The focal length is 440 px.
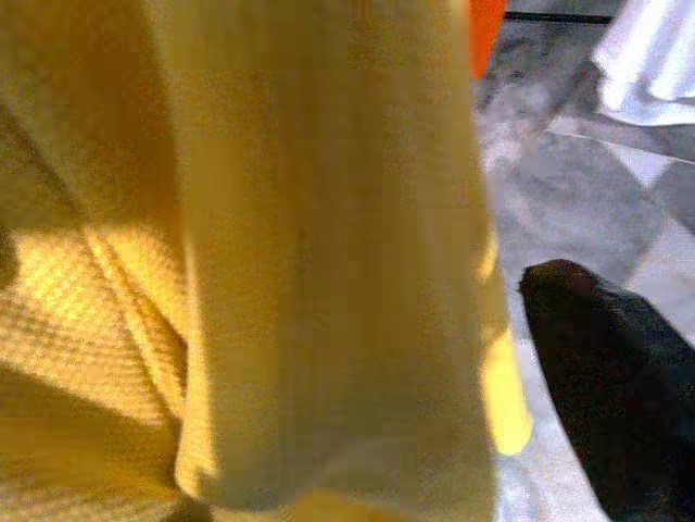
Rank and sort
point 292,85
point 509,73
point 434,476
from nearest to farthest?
point 292,85, point 434,476, point 509,73

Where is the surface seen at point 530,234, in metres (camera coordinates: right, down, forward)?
(0.330, -0.038, 0.791)

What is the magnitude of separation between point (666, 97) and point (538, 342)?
2.521 ft

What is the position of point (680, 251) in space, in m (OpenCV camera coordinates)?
(0.560, -0.007, 0.735)

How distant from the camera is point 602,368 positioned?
0.229 feet

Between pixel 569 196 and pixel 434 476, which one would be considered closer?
pixel 434 476

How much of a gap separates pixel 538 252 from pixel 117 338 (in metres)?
0.800

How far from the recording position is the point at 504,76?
996 mm

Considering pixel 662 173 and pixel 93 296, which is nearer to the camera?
pixel 93 296

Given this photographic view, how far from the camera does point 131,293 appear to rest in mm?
61

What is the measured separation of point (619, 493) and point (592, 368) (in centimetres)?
1.8

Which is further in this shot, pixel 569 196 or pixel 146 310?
pixel 569 196

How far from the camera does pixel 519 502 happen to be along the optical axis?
24.08 inches

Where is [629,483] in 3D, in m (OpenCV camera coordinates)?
(0.041, 0.033, 0.064)

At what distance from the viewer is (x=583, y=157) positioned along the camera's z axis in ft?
2.805

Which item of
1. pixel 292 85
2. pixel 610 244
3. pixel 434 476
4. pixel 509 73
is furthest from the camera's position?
pixel 509 73

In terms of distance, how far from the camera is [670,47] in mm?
598

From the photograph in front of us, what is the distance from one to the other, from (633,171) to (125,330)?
0.969 meters

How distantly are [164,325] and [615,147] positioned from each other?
3.250 feet

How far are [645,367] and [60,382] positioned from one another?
0.079m

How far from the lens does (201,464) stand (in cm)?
6.6

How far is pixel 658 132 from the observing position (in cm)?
85.7

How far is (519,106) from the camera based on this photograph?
0.944 m
